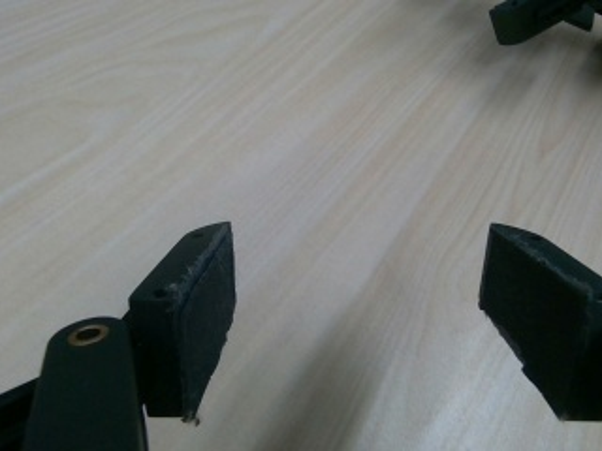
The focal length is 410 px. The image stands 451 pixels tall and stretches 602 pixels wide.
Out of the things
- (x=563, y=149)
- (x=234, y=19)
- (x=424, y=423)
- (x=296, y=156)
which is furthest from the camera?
(x=234, y=19)

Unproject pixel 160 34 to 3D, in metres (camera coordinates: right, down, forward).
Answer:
(-0.072, -0.099, 0.214)

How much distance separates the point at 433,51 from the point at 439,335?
181 millimetres

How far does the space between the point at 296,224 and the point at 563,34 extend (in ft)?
0.867

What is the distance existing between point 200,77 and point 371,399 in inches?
6.37

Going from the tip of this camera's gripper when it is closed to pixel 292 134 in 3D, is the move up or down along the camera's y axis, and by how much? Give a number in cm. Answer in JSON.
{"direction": "up", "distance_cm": 4.9}

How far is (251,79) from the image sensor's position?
0.672 feet

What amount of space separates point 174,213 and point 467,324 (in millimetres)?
116

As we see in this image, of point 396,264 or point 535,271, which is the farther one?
point 396,264

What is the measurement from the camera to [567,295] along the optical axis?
0.227 ft

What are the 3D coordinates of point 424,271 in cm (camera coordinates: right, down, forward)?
(4.8, 1.8, 15.6)

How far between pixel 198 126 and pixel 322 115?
0.058 meters

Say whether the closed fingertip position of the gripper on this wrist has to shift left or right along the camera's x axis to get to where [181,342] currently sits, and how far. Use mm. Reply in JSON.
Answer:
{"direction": "left", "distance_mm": 36}

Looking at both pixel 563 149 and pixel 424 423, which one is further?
pixel 563 149

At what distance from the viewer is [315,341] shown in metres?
0.135

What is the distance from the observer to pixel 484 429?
0.414ft

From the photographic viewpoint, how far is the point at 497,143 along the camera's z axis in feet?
0.669

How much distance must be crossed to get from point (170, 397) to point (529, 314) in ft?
0.229

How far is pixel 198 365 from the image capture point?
0.075 meters

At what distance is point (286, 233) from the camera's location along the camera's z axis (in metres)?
0.157

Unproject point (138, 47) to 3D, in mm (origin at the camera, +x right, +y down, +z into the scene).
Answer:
(-80, -88, 206)

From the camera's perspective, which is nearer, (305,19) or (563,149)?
(563,149)

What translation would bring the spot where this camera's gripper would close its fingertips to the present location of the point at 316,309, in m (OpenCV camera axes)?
(-0.010, 0.021, 0.028)

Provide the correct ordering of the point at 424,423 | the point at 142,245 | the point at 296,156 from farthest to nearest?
the point at 296,156, the point at 142,245, the point at 424,423

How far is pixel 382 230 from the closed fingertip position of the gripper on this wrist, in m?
0.054

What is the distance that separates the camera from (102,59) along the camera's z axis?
19.7cm

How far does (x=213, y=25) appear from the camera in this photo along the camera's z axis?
8.91 inches
